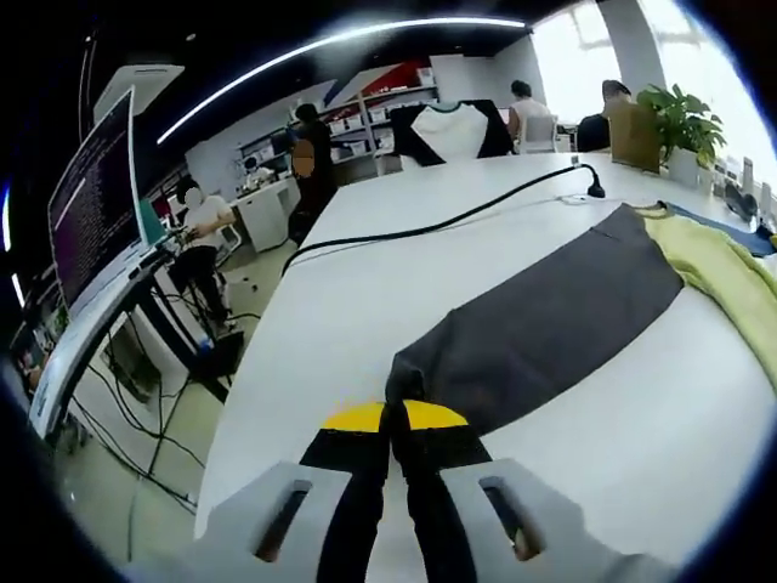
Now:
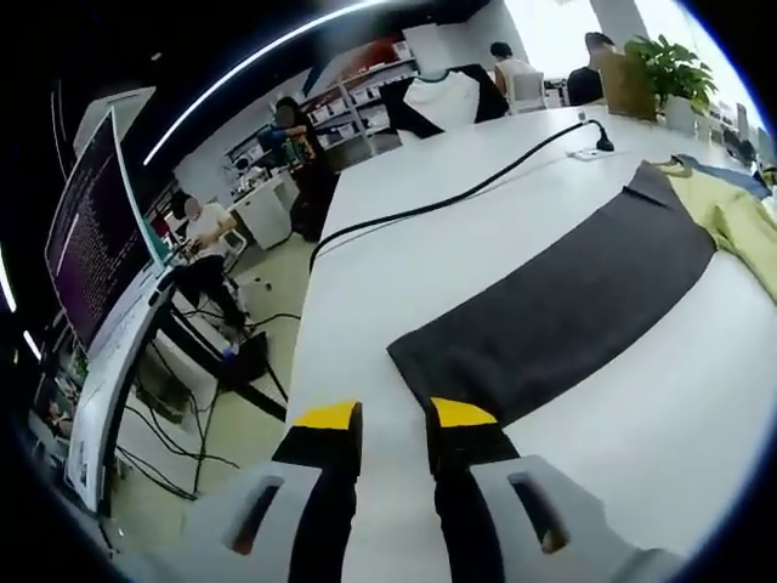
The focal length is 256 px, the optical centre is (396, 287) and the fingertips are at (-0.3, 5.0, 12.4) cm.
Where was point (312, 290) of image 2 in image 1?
[277, 296]
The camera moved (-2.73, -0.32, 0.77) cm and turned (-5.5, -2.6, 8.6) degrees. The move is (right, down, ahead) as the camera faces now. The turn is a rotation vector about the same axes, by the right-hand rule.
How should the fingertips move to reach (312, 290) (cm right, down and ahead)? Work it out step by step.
Same point in image 1: (277, 296)
Lens distortion: too large to triangulate
Estimated depth ≈ 28.0 cm
Right of the camera ≈ -9.6 cm
Down from the camera ≈ 0.4 cm
From the fingertips = (right, down, depth) − fingertips = (-9.6, 0.4, 28.0) − (-0.3, 5.0, 12.4) = (-9.3, -4.6, 15.6) cm
Between the fingers? no
